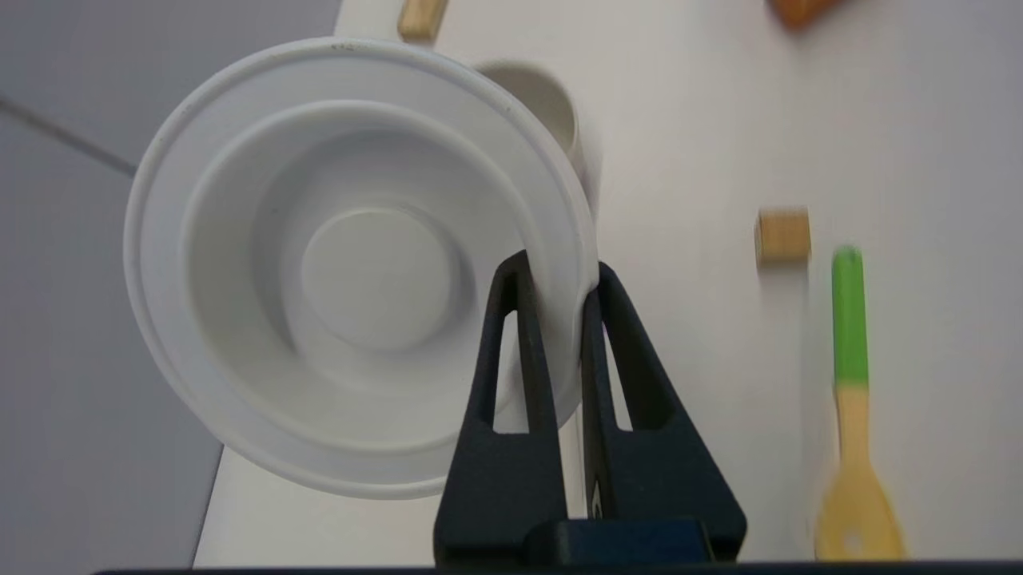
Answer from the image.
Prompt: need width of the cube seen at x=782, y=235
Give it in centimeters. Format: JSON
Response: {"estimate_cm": 3.1}

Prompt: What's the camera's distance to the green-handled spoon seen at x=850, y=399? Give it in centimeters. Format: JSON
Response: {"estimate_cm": 27.6}

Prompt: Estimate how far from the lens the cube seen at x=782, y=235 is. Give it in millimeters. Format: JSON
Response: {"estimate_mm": 309}

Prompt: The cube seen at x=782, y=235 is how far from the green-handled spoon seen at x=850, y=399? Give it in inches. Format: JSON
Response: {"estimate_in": 3.9}

